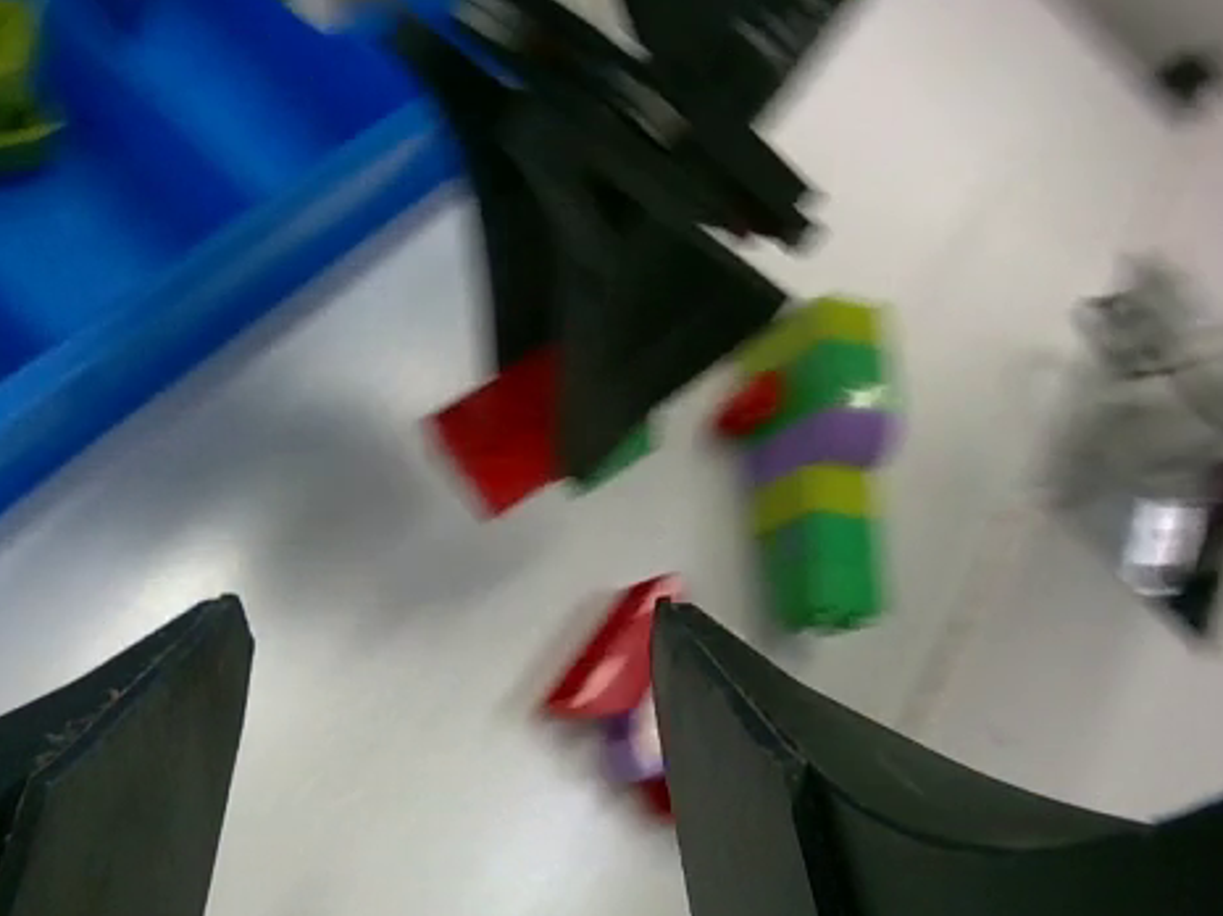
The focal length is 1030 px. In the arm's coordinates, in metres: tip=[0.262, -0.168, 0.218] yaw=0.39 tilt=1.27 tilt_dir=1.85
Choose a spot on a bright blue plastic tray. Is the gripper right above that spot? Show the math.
Bright blue plastic tray: pixel (74, 259)
Spot straight below the gripper: (259, 787)
Gap right in the picture ≈ -0.079 m
Gap up in the picture ≈ 0.178 m
Picture right, in the arm's axes = (cos(yaw), sin(yaw)) = (cos(0.39), sin(0.39)) = (0.925, 0.380)
Picture up, in the arm's axes = (-sin(yaw), cos(yaw)) = (-0.380, 0.925)
Move = gap right × picture right + gap up × picture up = -0.079 × (0.925, 0.380) + 0.178 × (-0.380, 0.925) = (-0.141, 0.135) m
Target = tip + move = (0.262, -0.168) + (-0.141, 0.135) = (0.121, -0.033) m
Length of the move = √((-0.141)² + 0.135²) = 0.195 m
Lined up (within 0.02 m)? 0.195 ≥ 0.02, so no
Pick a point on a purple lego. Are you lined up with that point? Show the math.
Purple lego: pixel (845, 438)
Spot straight below the gripper: (259, 787)
Gap right in the picture ≈ 0.210 m
Gap up in the picture ≈ 0.131 m
Picture right, in the arm's axes = (cos(yaw), sin(yaw)) = (cos(0.39), sin(0.39)) = (0.925, 0.380)
Picture up, in the arm's axes = (-sin(yaw), cos(yaw)) = (-0.380, 0.925)
Move = gap right × picture right + gap up × picture up = 0.210 × (0.925, 0.380) + 0.131 × (-0.380, 0.925) = (0.144, 0.201) m
Target = tip + move = (0.262, -0.168) + (0.144, 0.201) = (0.406, 0.033) m
Length of the move = √(0.144² + 0.201²) = 0.247 m
Lined up (within 0.02 m)? 0.247 ≥ 0.02, so no
